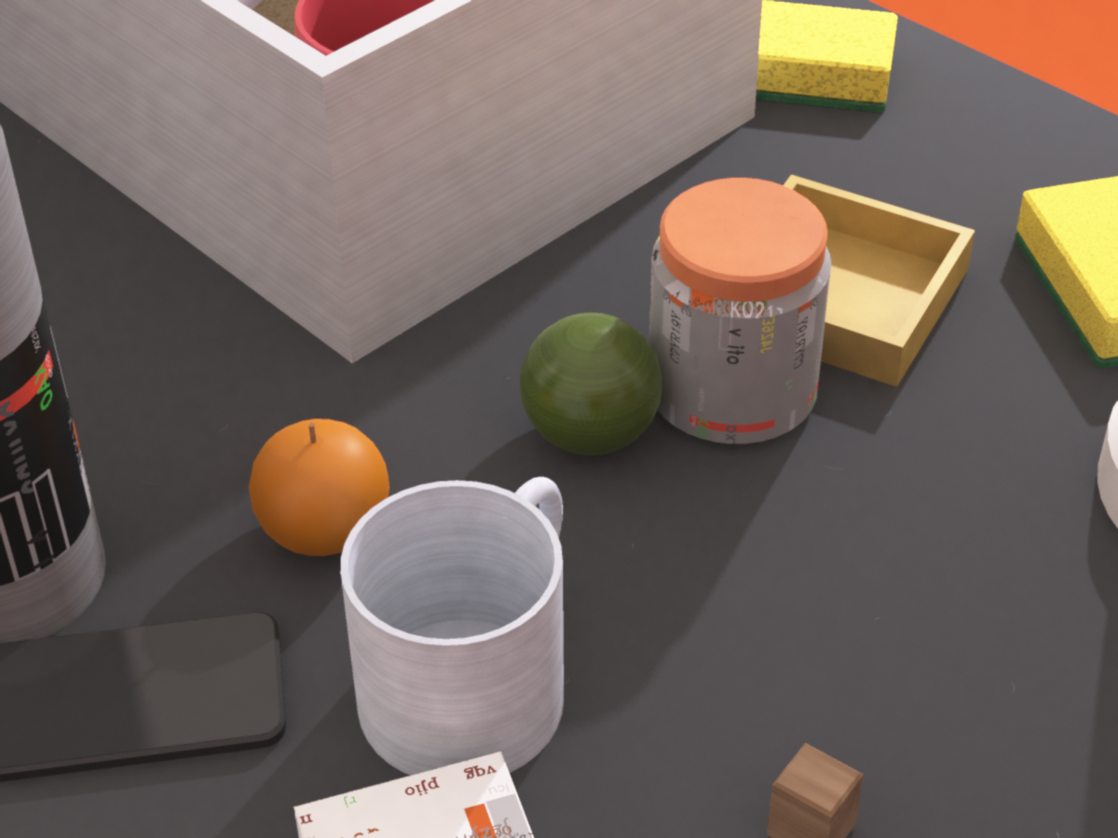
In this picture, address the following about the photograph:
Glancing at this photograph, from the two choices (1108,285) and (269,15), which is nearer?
(1108,285)

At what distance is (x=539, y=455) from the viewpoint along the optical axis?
954 millimetres

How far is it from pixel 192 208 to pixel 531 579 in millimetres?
331

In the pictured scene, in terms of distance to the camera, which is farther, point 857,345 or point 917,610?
point 857,345

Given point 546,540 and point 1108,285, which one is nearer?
point 546,540

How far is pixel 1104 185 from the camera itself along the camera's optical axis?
105.0 centimetres

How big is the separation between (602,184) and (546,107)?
0.265 ft

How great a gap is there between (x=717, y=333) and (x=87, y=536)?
0.293m

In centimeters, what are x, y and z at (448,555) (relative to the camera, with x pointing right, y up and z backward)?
(-4.6, -5.7, -84.6)

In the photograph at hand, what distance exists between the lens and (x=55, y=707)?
83.7 cm

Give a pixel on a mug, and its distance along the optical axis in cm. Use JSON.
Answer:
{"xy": [457, 590], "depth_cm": 86.1}

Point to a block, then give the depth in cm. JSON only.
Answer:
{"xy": [814, 797], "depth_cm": 76.8}

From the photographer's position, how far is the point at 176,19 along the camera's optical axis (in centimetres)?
95.8

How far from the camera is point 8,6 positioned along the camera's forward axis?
3.585 ft

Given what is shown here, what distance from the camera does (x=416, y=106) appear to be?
940 mm

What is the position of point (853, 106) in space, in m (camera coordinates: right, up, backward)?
(0.169, 0.180, -1.154)

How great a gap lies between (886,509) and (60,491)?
1.215 feet

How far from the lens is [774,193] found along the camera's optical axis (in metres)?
0.929

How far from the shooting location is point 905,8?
2.928 metres
